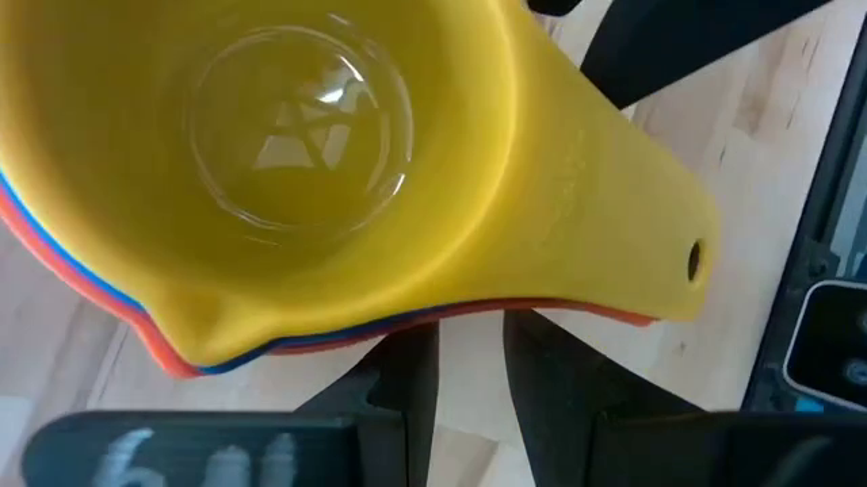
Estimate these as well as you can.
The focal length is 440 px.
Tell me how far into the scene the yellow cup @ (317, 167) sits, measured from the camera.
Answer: ~10.4 cm.
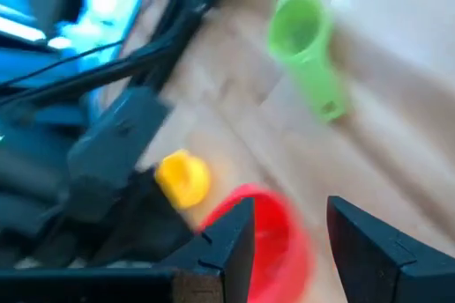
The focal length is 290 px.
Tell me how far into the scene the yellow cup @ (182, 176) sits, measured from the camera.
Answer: ~39.8 cm.
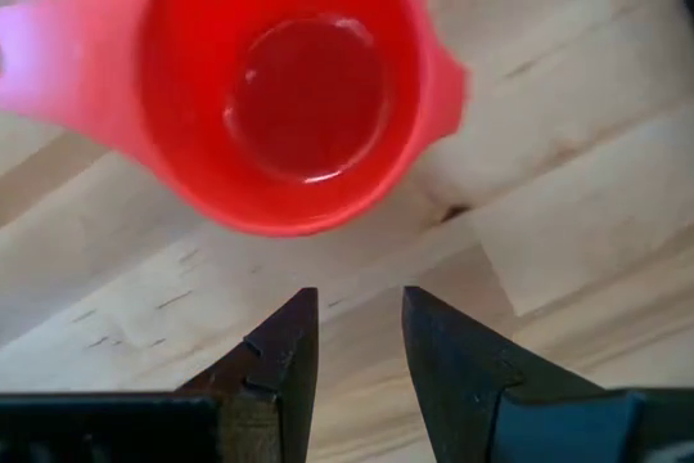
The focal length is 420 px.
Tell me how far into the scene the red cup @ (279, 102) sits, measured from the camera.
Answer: ~15.3 cm.
